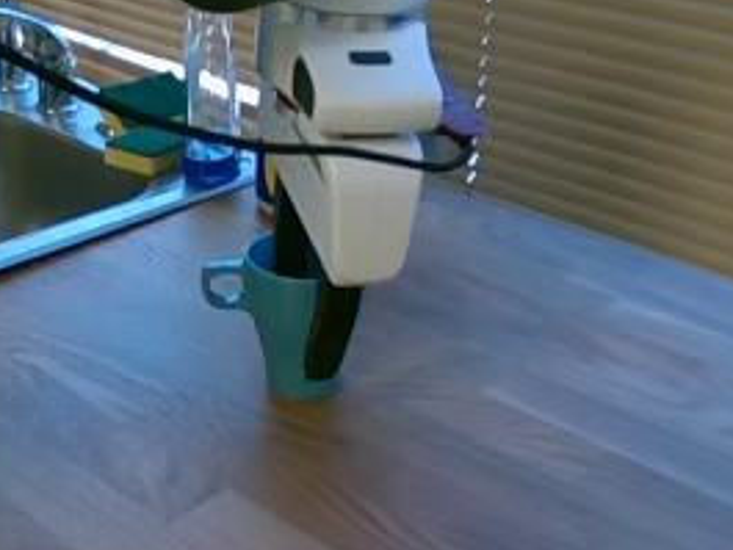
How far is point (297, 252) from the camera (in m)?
0.70
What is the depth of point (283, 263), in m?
0.70
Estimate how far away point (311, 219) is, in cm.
58.7
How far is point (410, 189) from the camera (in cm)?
52.8
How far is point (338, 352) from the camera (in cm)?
63.8
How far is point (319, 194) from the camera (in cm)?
56.8
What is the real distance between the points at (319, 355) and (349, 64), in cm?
18.0
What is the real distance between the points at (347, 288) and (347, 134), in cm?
10.7
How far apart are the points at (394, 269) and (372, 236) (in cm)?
2.4
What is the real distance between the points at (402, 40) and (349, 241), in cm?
10.3
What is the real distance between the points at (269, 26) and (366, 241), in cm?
12.2
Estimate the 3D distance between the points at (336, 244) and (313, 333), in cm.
9.9
